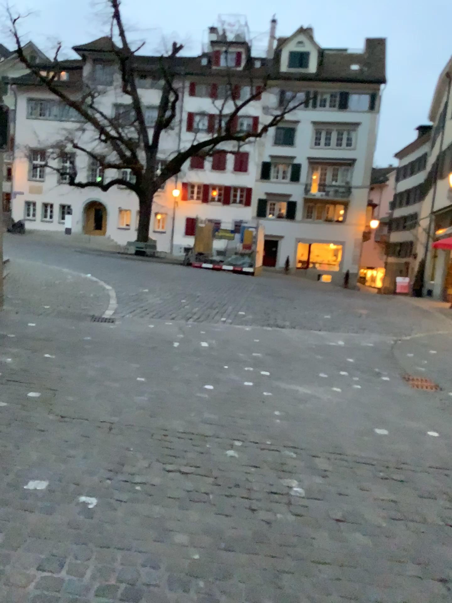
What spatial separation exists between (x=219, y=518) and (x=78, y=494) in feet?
2.41

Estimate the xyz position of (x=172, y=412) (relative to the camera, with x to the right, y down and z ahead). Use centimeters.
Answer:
(-43, 94, 396)

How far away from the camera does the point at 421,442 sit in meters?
3.98

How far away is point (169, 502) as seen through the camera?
258 centimetres

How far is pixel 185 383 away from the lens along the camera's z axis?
4758 millimetres

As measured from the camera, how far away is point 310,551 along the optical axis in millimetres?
2299

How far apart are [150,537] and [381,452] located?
6.79 feet

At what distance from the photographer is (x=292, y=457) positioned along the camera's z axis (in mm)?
3379

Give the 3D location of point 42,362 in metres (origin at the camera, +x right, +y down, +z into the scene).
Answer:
(-1.78, 0.66, 4.82)

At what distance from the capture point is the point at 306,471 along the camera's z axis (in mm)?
3180

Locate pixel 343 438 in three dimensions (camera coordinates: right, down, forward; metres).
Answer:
(0.93, 1.12, 3.87)

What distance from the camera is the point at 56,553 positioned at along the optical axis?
6.74ft

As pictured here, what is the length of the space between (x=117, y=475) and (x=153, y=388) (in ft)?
5.65

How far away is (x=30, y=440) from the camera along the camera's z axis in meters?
3.12

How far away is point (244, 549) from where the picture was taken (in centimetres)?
226

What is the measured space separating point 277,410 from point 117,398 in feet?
4.57
